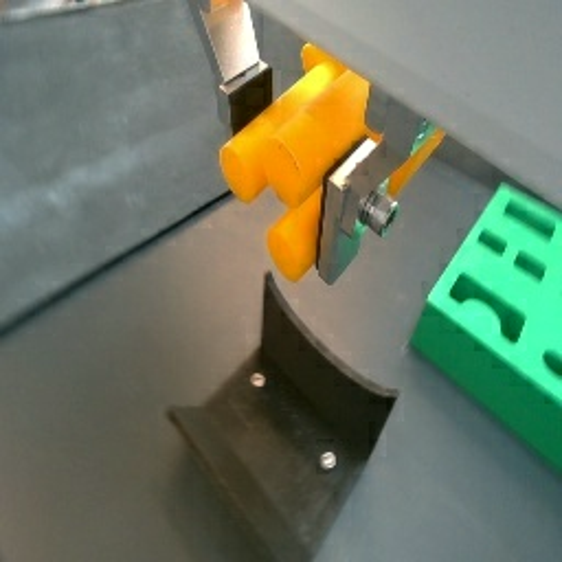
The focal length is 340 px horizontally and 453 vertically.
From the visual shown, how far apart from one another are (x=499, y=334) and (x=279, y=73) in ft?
1.35

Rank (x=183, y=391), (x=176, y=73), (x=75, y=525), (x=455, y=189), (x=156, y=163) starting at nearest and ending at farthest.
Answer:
(x=75, y=525)
(x=183, y=391)
(x=156, y=163)
(x=176, y=73)
(x=455, y=189)

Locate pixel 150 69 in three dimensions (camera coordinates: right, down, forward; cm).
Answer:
(-15.1, -19.3, 41.3)

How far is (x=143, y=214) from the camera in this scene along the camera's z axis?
0.39 meters

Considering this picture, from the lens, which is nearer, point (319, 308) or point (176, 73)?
point (319, 308)

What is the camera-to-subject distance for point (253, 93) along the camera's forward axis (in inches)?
5.49

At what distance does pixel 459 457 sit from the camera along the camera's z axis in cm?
28.3

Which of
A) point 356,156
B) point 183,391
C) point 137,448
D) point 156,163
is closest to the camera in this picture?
point 356,156

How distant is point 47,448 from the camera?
0.848 ft

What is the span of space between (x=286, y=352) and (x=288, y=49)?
1.361ft

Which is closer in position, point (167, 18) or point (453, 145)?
point (167, 18)

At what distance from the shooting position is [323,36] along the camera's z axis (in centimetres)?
8.1

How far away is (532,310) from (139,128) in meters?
0.43

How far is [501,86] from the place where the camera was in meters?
0.06

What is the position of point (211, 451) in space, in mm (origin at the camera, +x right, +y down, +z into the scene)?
(-44, 90, 240)

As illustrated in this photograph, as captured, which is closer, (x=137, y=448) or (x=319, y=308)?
(x=137, y=448)

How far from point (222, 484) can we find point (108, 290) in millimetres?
209

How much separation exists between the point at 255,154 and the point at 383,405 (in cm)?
16.5

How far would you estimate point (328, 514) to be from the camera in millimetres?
243

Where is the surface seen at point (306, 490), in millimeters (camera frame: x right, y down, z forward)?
(23, 116, 251)

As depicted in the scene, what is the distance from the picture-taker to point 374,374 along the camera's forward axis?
0.32m

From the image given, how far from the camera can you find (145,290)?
35.4 cm

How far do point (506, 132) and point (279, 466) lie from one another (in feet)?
0.78
